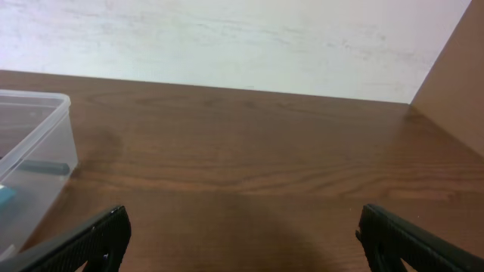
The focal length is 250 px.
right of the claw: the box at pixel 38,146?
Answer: No
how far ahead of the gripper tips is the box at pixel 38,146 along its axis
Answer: Still 137mm.
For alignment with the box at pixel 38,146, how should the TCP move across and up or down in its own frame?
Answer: Move 197mm to the left and 38mm down.
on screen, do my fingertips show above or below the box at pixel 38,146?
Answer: The fingertips appear below the box at pixel 38,146 in the photo.
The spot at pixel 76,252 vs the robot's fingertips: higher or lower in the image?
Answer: In the image, the spot at pixel 76,252 appears lower than the robot's fingertips.
